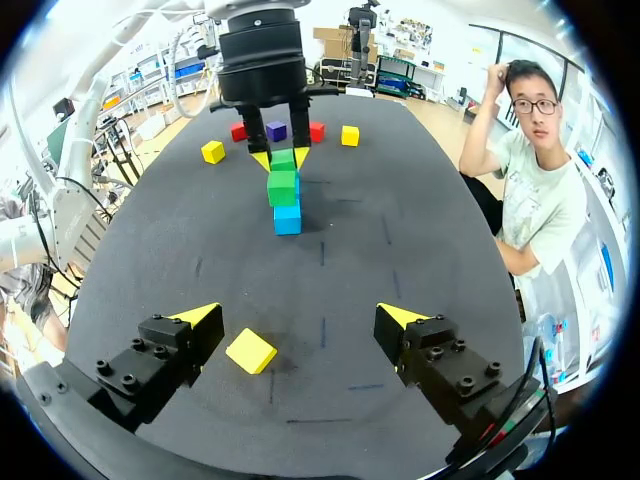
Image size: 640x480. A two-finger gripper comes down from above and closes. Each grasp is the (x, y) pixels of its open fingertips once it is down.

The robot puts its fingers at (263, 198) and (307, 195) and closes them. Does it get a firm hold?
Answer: Yes

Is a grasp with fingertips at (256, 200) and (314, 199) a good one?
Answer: Yes

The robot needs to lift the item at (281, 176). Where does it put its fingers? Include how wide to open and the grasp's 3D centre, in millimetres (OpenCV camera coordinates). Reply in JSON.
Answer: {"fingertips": [[262, 199], [308, 198]], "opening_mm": 55, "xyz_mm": [-26, -40, 248]}

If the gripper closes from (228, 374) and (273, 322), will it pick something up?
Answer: Yes

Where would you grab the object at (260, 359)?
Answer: [[234, 335], [278, 370]]

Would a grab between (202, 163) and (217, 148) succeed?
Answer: Yes

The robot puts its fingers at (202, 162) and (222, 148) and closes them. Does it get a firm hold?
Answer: Yes

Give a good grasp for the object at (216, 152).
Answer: [[201, 165], [226, 147]]

